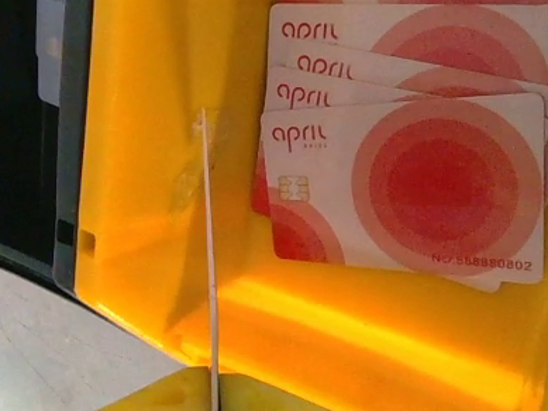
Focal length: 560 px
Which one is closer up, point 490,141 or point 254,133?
point 490,141

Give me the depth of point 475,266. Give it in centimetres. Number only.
17

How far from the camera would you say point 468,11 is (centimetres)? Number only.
16

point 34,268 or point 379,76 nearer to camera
point 379,76

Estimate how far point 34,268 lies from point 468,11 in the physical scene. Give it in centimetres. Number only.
18

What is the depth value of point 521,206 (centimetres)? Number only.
16

